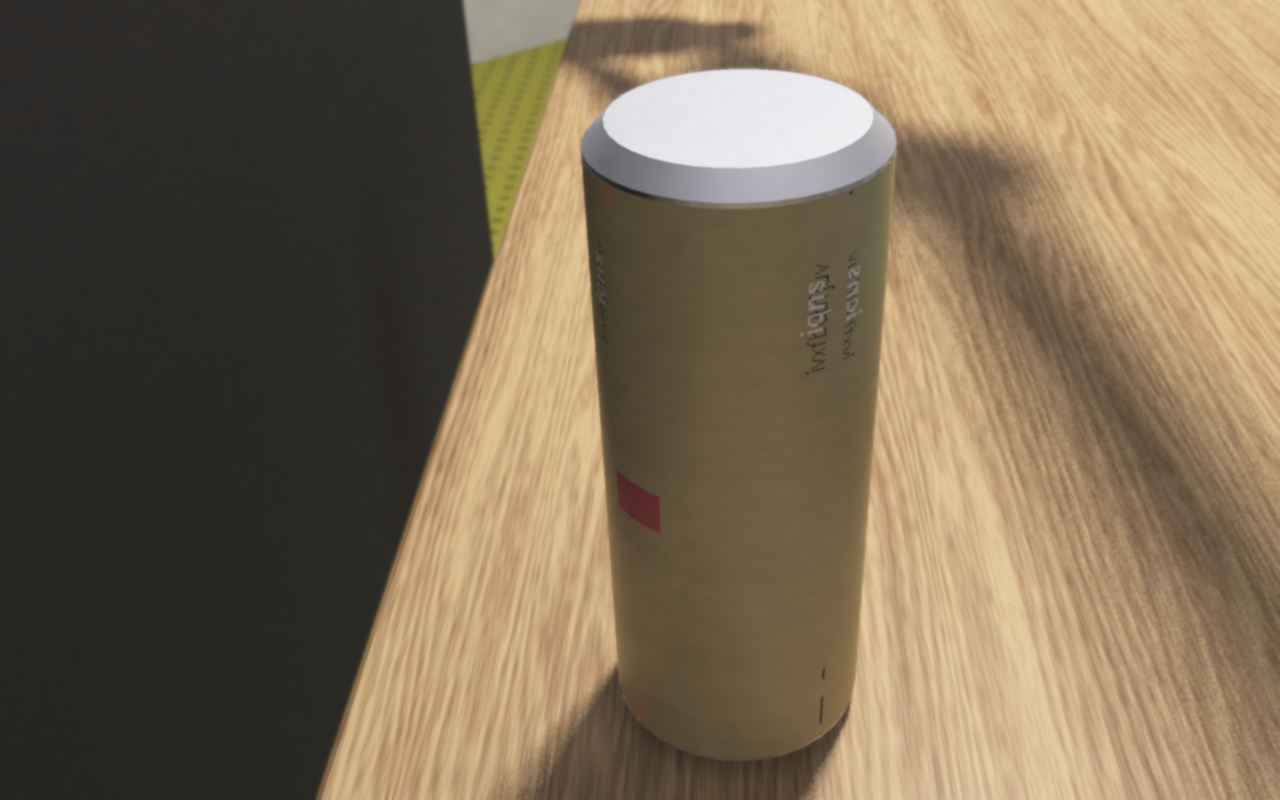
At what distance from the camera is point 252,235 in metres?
0.55

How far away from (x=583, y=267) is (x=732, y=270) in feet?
0.86

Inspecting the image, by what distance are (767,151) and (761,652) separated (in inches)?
3.91

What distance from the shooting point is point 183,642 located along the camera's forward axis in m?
0.48

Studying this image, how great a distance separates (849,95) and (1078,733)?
0.15 metres

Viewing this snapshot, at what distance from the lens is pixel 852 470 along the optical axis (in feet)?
0.74

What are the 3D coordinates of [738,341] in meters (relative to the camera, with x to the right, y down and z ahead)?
(0.016, -0.009, 0.201)

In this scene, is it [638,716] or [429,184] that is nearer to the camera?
[638,716]

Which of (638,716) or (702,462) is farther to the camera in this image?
(638,716)

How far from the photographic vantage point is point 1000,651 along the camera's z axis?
0.29 meters

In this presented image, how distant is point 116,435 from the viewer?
42.4cm

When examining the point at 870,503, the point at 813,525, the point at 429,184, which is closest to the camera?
the point at 813,525

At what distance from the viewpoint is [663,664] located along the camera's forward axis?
0.818ft

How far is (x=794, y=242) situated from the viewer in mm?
192

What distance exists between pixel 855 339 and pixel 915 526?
0.13m

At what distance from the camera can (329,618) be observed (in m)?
0.65

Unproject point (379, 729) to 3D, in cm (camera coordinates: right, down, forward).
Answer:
(-5.8, 7.3, 27.4)

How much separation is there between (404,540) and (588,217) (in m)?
0.15

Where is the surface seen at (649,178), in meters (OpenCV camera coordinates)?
(0.001, -0.034, 0.193)

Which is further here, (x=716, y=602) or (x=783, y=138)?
(x=716, y=602)

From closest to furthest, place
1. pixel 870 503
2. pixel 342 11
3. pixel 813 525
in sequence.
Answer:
pixel 813 525 < pixel 870 503 < pixel 342 11

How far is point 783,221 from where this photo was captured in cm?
19.0

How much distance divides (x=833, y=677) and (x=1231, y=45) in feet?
1.67
